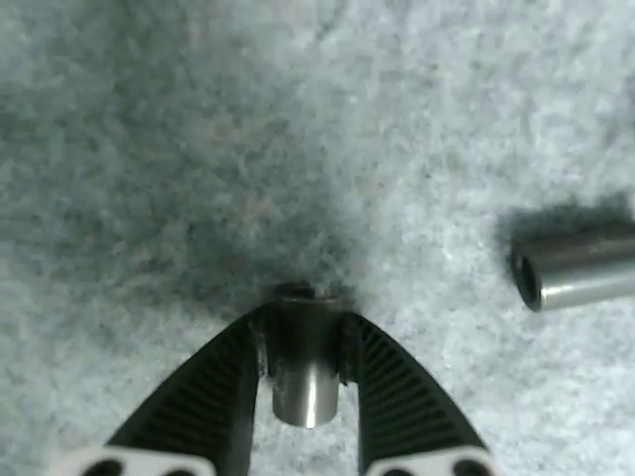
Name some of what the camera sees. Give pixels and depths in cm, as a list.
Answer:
- short dark metal sleeve (303, 381): 10.9 cm

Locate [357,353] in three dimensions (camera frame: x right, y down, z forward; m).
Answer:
(0.007, 0.027, 0.106)

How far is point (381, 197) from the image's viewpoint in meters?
0.114

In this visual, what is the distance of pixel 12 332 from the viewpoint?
122 mm

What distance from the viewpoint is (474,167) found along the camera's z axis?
11.2cm

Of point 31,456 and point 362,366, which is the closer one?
point 362,366

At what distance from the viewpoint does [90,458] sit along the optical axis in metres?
0.070

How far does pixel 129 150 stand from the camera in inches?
4.41

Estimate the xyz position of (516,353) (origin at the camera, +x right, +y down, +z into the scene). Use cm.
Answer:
(5.1, 3.1, 12.2)

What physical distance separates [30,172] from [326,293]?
8.1 cm

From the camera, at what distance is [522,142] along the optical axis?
4.38 inches

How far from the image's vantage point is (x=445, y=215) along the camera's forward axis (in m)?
0.115

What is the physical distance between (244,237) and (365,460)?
61 millimetres

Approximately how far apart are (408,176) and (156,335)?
0.079m

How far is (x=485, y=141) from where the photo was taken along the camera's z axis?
0.111 meters
